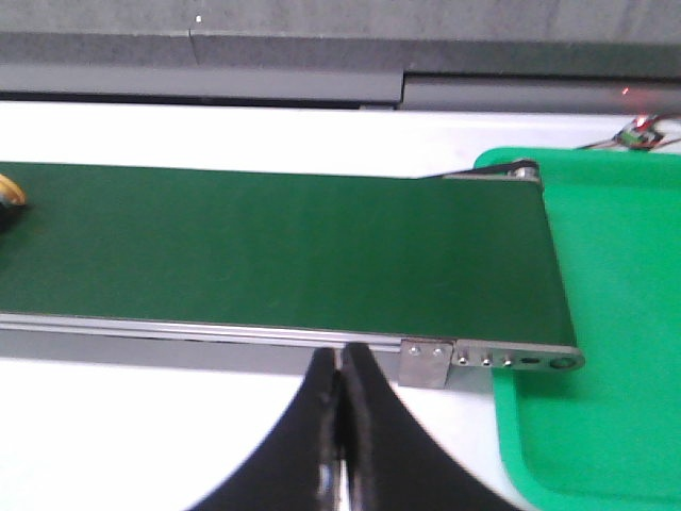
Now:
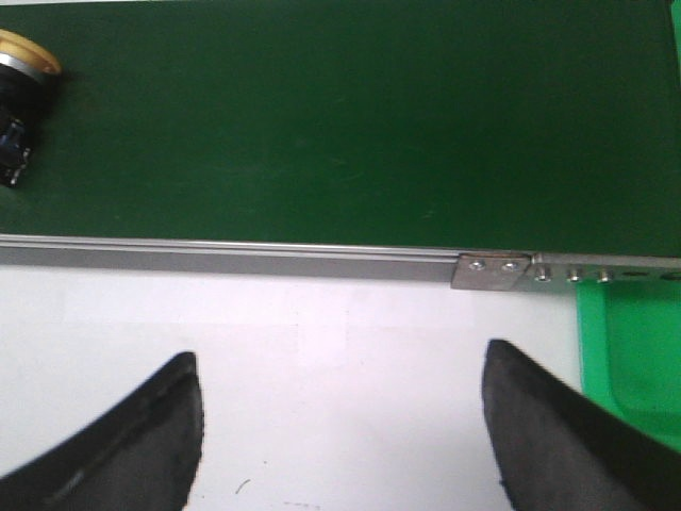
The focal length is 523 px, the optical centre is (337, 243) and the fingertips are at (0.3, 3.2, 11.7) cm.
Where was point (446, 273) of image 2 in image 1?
[393, 366]
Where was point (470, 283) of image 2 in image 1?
[412, 378]
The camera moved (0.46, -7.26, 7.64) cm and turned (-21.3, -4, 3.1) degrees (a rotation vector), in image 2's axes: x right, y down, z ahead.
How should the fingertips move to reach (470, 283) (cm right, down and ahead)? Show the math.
Same point in image 1: (412, 378)
Lens distortion: small
Without the rotation = (412, 378) rotated by (21.3, 4, -3.1) degrees = (450, 176)
Disparity in y = 176 − 283 = -107 px
Pixels from centre = 176 − 243 = -67 px
Depth = (focal length × move down − pixels from centre × move ahead) ÷ disparity = (523 × (-7.26) − (-67) × 7.64) ÷ (-107) = (-3796.98 − (-511.88)) ÷ (-107) = -3285.1 ÷ (-107) = 30.7 cm
Right of the camera = (x − centre x) × depth ÷ focal length = (470 − 337) × 30.7 ÷ 523 = 7.8 cm
Down from the camera = (y − centre y) × depth ÷ focal length = (283 − 243) × 30.7 ÷ 523 = 2.3 cm
Offset = (right, down, depth) − fingertips = (7.8, 2.3, 30.7) − (0.3, 3.2, 11.7) = (7.5, -0.9, 19.0) cm
Is that point where the fingertips would close? no
